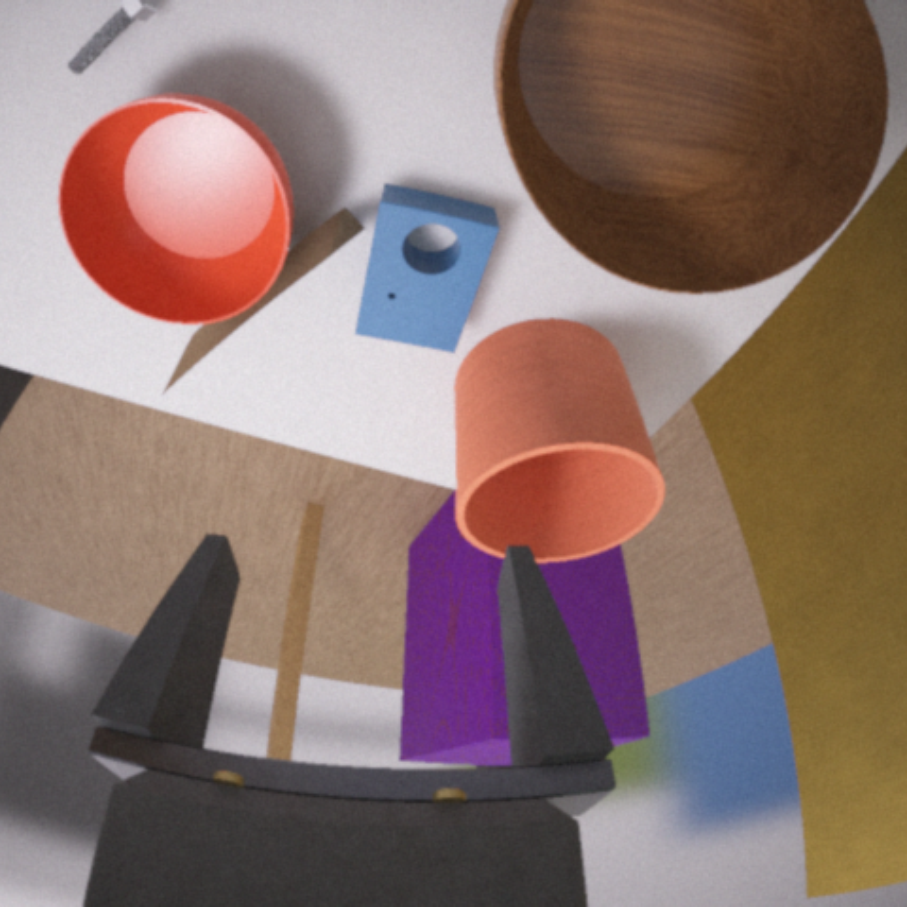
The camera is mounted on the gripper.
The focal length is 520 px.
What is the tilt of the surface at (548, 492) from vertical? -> about 0 deg
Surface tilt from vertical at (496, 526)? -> about 0 deg
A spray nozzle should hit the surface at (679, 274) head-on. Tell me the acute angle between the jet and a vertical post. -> about 87 deg
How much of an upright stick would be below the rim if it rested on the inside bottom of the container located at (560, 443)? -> about 9.0 cm
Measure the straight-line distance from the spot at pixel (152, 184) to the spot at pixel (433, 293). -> about 15.1 cm
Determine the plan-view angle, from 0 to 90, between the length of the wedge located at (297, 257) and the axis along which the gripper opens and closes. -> about 38 deg
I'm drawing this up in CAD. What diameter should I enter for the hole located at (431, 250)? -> about 2.7 cm
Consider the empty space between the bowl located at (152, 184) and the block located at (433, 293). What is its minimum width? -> about 3.6 cm
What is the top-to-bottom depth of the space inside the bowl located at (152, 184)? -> about 3.7 cm
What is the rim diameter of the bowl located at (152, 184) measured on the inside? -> about 10.9 cm
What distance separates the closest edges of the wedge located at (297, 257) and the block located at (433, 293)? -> about 0.4 cm
